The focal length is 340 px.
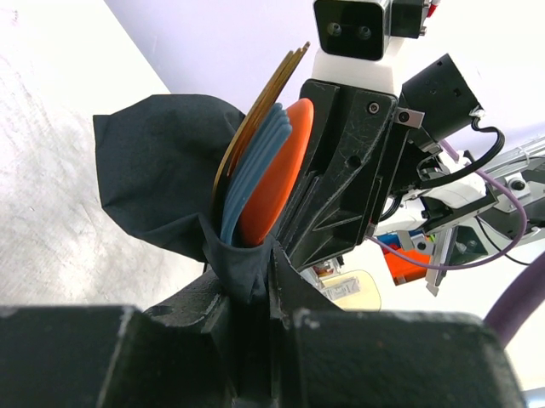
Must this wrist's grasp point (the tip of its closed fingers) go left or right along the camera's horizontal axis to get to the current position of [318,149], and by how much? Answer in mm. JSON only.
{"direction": "right", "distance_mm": 33}

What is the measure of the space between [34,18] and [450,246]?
2.635ft

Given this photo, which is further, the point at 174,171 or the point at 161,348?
the point at 174,171

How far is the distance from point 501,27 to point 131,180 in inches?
29.76

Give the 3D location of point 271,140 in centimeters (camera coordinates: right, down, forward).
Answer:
(0.0, -1.7, 8.2)

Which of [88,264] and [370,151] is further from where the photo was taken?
[88,264]

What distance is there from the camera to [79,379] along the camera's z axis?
0.098ft

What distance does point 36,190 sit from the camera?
291mm

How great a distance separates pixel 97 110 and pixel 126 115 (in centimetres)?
36.8

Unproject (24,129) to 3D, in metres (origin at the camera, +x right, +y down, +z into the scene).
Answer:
(-0.227, -0.072, 0.305)

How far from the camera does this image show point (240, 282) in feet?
0.302

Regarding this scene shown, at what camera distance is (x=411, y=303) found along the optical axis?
2589mm

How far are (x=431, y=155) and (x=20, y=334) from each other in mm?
313

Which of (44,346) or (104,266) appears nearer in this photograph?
(44,346)

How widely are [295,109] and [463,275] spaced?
2.880m

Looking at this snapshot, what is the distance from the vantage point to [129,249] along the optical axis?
36.7 cm

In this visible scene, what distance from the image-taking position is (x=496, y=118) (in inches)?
28.00

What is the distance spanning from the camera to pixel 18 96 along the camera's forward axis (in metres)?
0.313

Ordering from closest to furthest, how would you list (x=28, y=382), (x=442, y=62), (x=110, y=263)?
(x=28, y=382) < (x=442, y=62) < (x=110, y=263)

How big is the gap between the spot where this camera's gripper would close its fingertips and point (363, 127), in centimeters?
9.4

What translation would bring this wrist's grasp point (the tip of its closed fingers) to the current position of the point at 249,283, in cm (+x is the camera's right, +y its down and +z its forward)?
(-0.1, 0.4, -5.8)

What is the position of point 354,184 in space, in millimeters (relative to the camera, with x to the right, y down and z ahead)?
(53, -14, 210)

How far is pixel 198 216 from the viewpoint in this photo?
9.3cm

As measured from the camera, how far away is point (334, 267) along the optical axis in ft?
3.759

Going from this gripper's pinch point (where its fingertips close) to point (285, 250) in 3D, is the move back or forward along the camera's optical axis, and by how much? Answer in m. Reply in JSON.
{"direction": "forward", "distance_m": 0.027}

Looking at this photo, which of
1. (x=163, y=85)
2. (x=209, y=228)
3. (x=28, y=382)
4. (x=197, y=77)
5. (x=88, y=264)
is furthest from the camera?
(x=197, y=77)

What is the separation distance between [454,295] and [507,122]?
2147 mm
